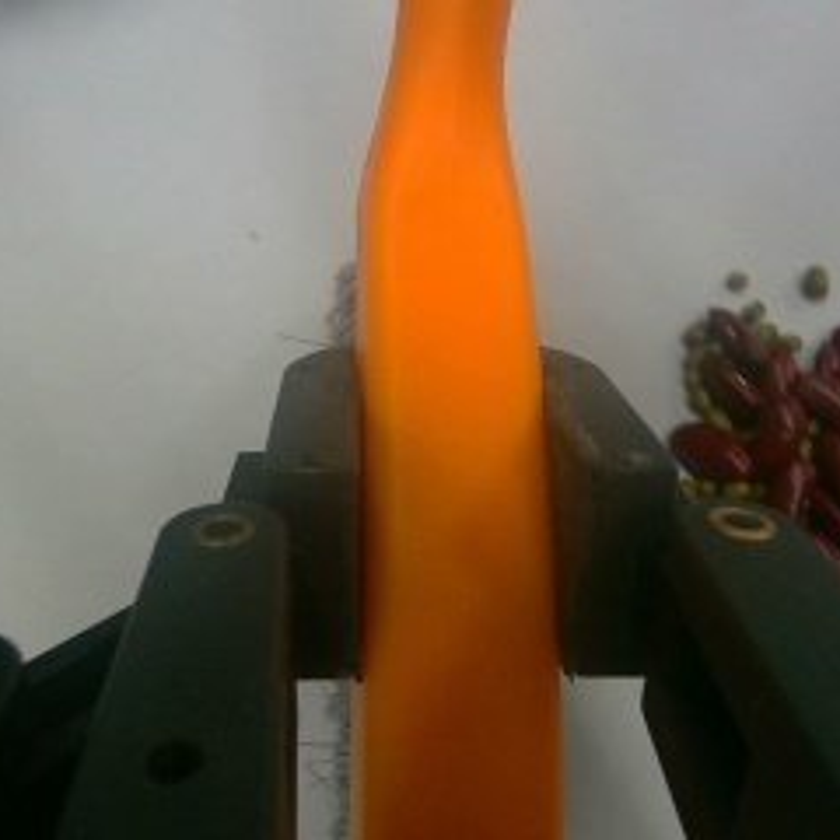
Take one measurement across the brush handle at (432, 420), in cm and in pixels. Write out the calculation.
True size ≈ 2.1 cm
Edge pixels: (362, 420), (540, 420)
Size in the image = 540 - 362 = 178 px
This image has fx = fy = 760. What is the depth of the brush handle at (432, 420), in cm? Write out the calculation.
Depth = focal length · true size / size in the image = 760 · 2.1 / 178 = 9.0 cm
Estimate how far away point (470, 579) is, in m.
0.085
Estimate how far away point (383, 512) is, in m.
0.088
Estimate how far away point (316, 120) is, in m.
0.191
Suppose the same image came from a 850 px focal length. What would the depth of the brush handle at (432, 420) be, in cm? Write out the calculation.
Depth = focal length · true size / size in the image = 850 · 2.1 / 178 = 10.0 cm
